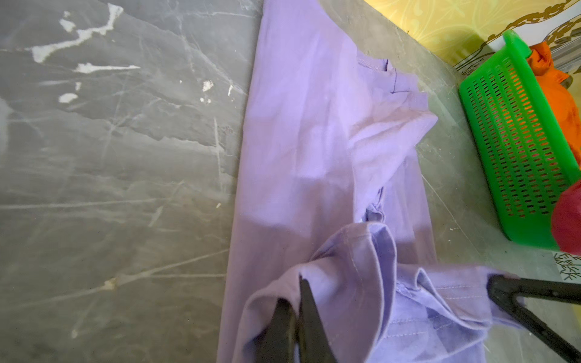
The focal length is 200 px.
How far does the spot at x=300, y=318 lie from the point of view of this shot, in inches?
Looks like 2.8 in.

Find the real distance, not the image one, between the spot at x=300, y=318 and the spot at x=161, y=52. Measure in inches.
I get 6.9 in.

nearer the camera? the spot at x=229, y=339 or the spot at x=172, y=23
Should be the spot at x=229, y=339.

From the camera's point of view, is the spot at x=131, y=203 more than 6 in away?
No.

